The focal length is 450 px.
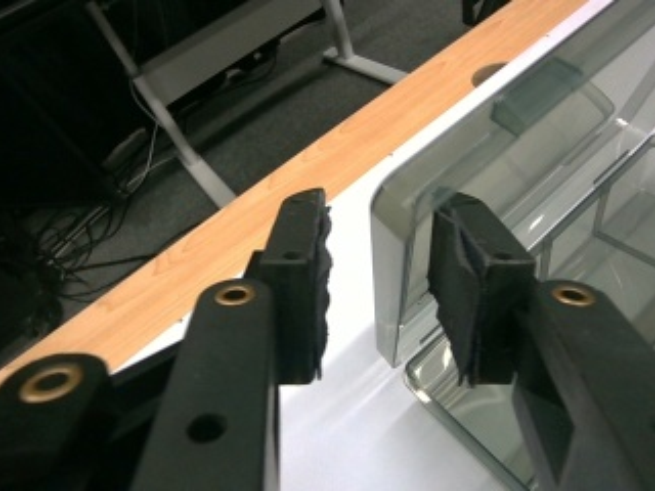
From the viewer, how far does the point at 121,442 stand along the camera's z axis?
0.217ft

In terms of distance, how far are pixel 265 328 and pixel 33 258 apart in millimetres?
1709

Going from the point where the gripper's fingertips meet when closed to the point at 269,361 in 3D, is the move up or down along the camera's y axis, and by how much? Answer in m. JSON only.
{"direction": "down", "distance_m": 0.021}

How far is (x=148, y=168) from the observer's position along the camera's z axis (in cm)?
175.2

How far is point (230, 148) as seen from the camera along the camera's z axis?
5.580 feet

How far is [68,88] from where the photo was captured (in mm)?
1645

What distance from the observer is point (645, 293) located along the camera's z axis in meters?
0.223

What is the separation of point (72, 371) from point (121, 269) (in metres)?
1.501

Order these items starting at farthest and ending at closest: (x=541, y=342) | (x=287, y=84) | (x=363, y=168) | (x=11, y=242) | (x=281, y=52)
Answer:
(x=281, y=52) > (x=287, y=84) > (x=11, y=242) > (x=363, y=168) > (x=541, y=342)

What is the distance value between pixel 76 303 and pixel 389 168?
134.1 centimetres

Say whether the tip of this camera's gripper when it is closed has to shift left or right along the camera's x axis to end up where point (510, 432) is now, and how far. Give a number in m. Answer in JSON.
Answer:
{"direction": "right", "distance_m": 0.075}

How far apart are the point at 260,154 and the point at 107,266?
632 millimetres

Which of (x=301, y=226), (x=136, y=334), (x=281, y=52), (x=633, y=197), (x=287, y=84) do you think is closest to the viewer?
(x=301, y=226)

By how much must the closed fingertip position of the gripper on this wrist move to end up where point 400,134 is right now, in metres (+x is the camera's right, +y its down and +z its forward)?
(0.056, -0.097, 0.294)

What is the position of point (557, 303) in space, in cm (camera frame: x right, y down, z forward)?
(3.7, 0.9, 6.9)

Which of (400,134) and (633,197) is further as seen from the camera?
(400,134)

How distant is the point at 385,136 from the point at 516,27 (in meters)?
0.204

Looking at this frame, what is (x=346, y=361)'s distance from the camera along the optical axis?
252 mm

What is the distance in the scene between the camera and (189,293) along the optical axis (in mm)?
352

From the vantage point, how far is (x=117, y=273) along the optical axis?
1424mm

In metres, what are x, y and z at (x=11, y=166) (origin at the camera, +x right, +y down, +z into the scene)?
(-0.969, -0.243, 1.406)

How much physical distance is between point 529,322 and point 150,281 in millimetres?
351

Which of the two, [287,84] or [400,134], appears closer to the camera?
[400,134]

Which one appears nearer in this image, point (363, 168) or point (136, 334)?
point (136, 334)

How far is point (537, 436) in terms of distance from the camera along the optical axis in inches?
2.71

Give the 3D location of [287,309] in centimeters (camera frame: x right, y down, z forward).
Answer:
(-0.7, 1.2, 8.4)

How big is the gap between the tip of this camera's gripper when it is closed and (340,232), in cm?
21.0
